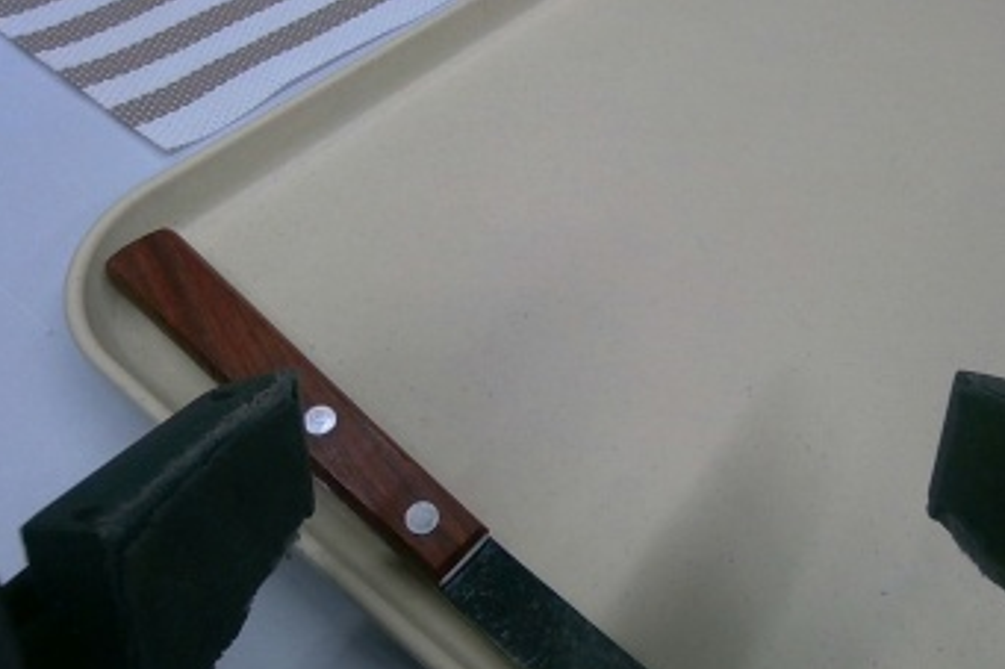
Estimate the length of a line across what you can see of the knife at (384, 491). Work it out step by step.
True size ≈ 1.4 cm
Edge pixels: (360, 518), (414, 459)
Size in the image = √((414 − 360)² + (518 − 459)²) = 80 px
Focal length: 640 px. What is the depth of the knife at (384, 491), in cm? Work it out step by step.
Distance from the camera = focal length × true size / size in the image = 640 × 1.4 / 80 = 11.2 cm
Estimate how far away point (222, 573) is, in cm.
6.7
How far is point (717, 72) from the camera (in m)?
0.212
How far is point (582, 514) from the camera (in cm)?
12.9
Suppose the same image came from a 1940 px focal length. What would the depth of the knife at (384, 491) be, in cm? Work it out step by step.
Distance from the camera = focal length × true size / size in the image = 1940 × 1.4 / 80 = 34.0 cm
